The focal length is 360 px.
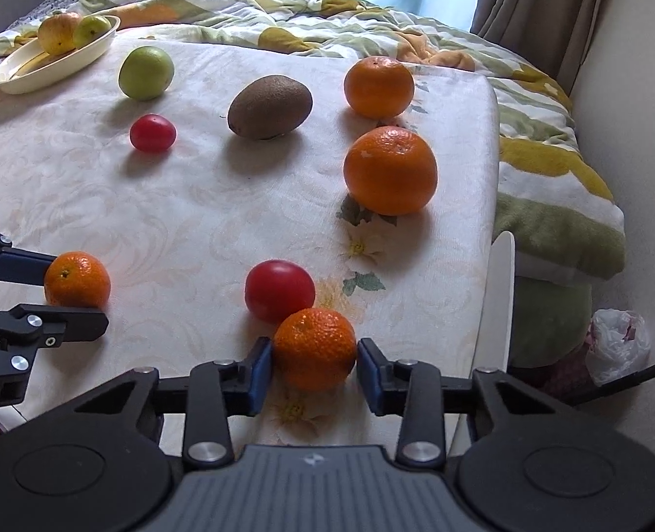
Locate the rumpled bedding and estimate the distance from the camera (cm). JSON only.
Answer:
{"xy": [547, 175], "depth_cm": 42.4}

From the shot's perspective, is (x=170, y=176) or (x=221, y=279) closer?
(x=221, y=279)

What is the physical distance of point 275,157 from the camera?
24.1 cm

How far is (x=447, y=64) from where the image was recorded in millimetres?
742

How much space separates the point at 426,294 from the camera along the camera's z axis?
0.18 meters

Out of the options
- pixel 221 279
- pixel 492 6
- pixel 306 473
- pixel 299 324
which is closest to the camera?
pixel 306 473

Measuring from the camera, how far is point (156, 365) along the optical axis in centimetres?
15.3

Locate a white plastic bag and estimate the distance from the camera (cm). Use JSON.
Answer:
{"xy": [618, 340], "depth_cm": 47.8}

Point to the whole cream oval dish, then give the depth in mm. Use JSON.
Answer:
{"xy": [57, 62], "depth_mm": 265}

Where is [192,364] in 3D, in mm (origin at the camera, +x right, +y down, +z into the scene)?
(-62, 46, 156)

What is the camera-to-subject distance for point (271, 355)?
13.3cm

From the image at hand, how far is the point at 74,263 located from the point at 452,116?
30.5 cm

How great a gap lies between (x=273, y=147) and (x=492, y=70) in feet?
2.71

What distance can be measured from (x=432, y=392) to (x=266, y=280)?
0.330 ft

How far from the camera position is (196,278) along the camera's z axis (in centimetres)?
18.2

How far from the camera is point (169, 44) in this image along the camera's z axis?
0.35 meters

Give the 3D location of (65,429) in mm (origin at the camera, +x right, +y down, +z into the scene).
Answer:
(-51, 33, 52)

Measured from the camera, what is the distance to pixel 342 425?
0.14 meters

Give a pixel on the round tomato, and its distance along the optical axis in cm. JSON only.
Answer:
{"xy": [279, 290], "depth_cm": 16.1}

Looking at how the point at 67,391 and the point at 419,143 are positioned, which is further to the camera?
the point at 419,143

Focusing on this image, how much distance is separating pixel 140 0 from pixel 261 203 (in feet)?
3.63
